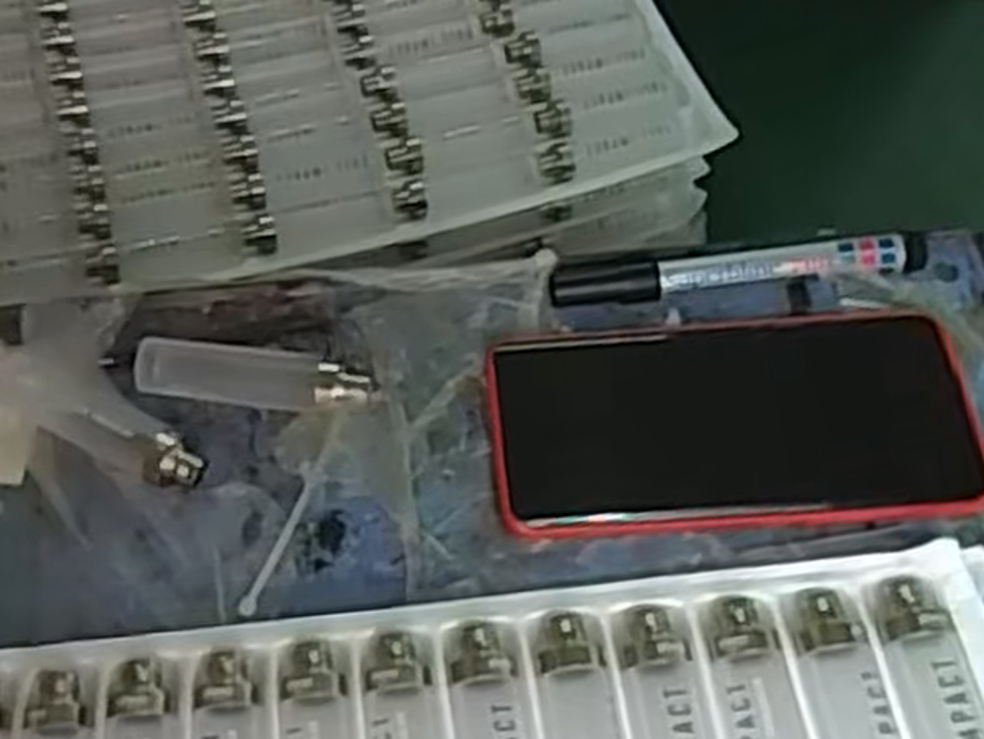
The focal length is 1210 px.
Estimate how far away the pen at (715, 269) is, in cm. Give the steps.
Edge pixels: (548, 286), (925, 257)
Real size across the view: about 13.9 cm
Apparent size = sqrt((925 - 548)^2 + (286 - 257)^2) = 378 px
Distance from the camera = focal length * real size / apparent size = 1210 * 13.9 / 378 = 44.5 cm
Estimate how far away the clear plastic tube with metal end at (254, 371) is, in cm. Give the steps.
Edge pixels: (131, 369), (376, 391)
Real size across the view: about 8.9 cm
Apparent size = sqrt((376 - 131)^2 + (391 - 369)^2) = 246 px
Distance from the camera = focal length * real size / apparent size = 1210 * 8.9 / 246 = 43.8 cm
